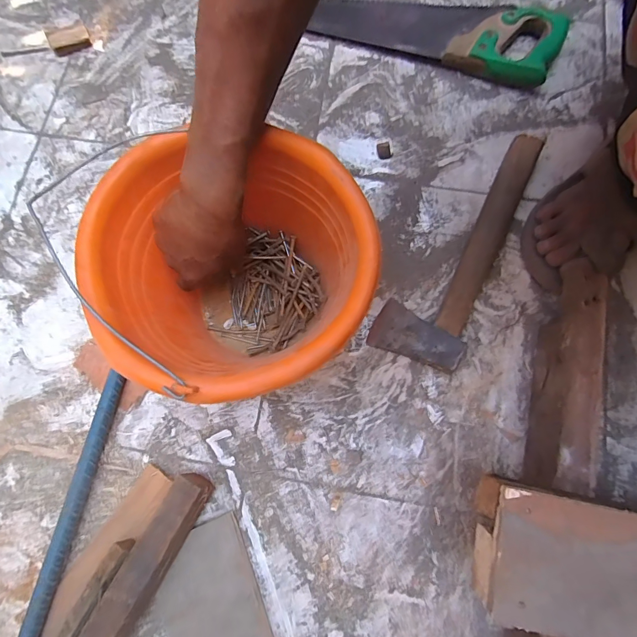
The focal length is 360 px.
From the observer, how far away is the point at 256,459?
426 mm

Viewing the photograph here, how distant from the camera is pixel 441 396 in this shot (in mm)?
438

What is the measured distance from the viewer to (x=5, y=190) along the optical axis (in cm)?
51.2

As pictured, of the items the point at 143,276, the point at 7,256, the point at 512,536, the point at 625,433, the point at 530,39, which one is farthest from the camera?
the point at 530,39

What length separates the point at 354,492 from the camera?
0.417 m

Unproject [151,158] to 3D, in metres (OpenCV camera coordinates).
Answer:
(-0.155, -0.148, 0.338)

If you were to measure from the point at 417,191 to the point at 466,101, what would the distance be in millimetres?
164

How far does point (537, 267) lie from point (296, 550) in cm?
44.1

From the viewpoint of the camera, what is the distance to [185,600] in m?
0.382

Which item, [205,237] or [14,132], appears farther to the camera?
[14,132]

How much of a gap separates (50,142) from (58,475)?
18.11 inches

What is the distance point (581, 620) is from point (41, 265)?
682 millimetres

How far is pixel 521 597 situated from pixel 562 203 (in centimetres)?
42.7

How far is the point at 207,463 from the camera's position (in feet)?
1.395

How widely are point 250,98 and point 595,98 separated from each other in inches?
20.95

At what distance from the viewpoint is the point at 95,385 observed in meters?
0.446

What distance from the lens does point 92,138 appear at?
532 millimetres

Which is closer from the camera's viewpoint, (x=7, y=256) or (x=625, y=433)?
(x=625, y=433)

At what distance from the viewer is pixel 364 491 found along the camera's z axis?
0.418 meters

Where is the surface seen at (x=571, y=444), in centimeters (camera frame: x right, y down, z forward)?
(25.4, 12.6, 36.5)

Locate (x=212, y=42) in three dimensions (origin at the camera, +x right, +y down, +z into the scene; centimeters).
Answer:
(-7.2, -18.9, 25.0)

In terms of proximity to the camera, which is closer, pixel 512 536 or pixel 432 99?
pixel 512 536

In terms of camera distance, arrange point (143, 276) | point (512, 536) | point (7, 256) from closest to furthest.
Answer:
point (512, 536), point (143, 276), point (7, 256)
